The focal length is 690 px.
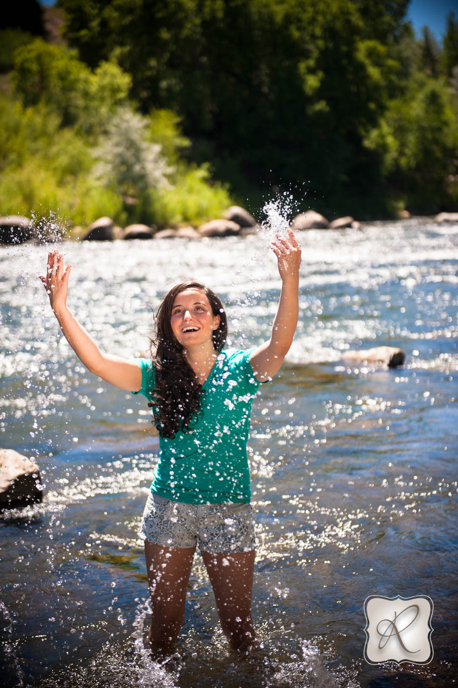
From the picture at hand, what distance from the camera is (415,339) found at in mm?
12258

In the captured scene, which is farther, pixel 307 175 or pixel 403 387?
pixel 307 175

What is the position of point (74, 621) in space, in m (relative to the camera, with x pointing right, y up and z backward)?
(-0.94, -1.68, -4.19)

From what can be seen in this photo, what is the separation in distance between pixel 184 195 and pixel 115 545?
1228 inches

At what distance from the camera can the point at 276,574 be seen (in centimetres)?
474

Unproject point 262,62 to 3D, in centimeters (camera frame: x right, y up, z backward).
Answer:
(245, 2031, -5000)

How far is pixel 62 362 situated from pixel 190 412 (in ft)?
26.2

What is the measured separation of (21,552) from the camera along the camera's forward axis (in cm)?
505

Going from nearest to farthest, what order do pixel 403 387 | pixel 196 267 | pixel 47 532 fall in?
pixel 47 532 → pixel 403 387 → pixel 196 267

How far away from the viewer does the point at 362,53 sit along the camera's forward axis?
51.4 meters

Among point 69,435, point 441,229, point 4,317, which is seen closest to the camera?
point 69,435

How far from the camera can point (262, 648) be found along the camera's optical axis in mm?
3848

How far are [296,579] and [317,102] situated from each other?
4879cm

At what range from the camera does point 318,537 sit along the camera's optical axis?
206 inches

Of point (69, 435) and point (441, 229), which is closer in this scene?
point (69, 435)

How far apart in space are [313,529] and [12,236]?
19602mm

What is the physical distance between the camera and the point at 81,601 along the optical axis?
4.42 m

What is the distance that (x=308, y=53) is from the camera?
5028cm

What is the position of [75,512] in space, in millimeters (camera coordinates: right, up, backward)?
(-1277, -1404, -5758)

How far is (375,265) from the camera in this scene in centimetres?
2152

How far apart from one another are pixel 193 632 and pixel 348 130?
51330 millimetres

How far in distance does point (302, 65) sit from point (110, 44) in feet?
46.8

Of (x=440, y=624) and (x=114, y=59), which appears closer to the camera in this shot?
(x=440, y=624)
